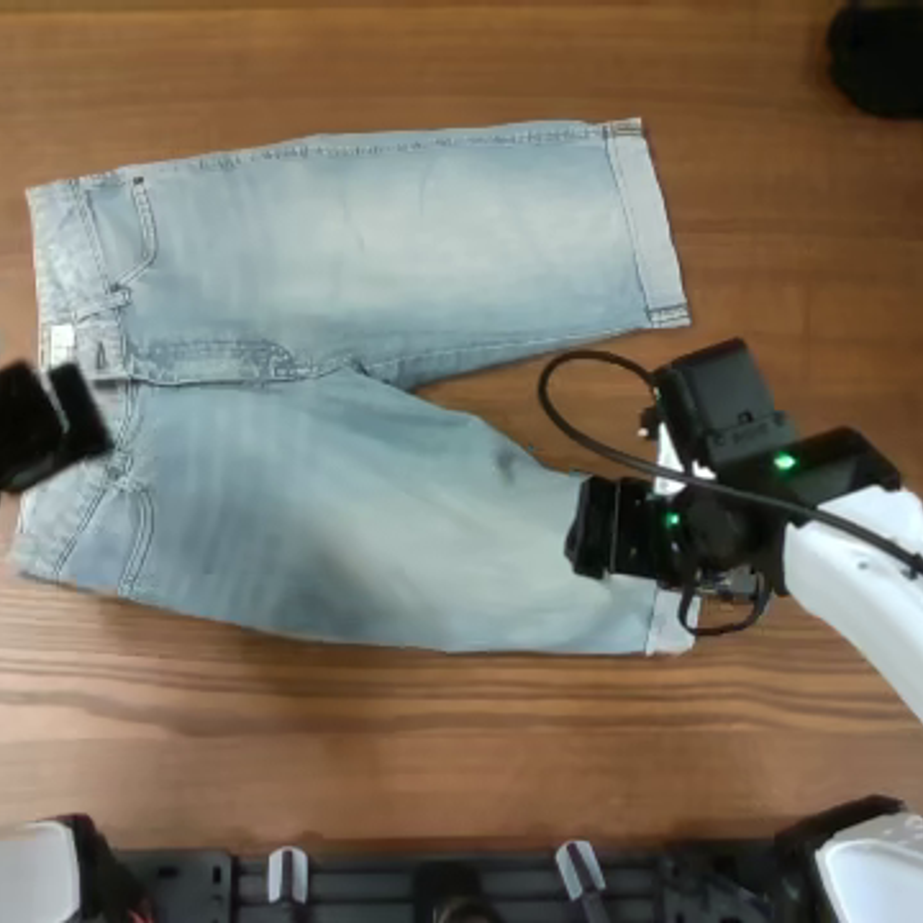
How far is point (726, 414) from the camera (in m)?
0.654
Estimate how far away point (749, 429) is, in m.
0.653
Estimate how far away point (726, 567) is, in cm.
71.7
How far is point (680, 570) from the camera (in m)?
0.744
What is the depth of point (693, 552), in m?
0.714
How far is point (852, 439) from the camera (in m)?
0.602
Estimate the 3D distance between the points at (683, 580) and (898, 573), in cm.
23.6
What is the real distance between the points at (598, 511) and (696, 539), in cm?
7.9
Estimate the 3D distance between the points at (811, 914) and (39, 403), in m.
0.553
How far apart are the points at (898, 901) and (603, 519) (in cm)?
28.4
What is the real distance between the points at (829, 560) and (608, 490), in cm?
24.1
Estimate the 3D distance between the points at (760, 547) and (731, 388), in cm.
9.9
